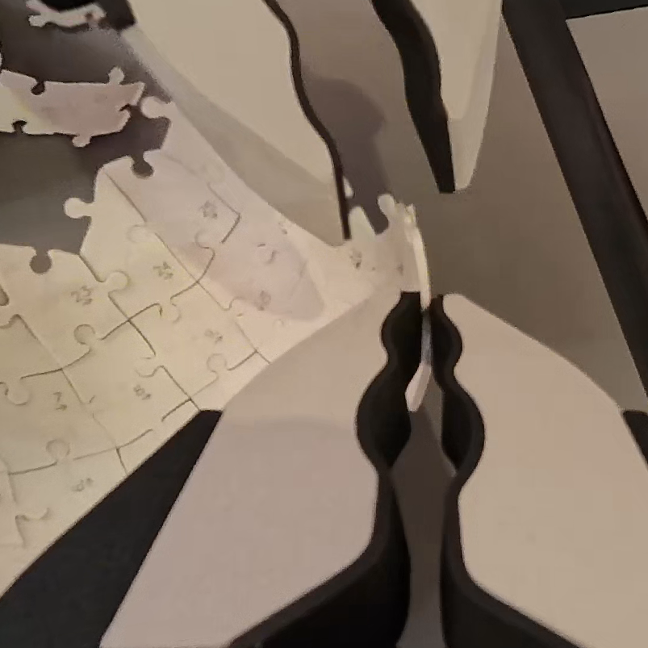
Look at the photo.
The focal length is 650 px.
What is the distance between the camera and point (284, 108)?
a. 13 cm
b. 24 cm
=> a. 13 cm
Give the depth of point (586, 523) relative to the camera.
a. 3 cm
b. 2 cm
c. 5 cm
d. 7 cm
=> d. 7 cm
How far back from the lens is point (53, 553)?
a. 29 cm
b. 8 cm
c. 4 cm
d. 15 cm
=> b. 8 cm
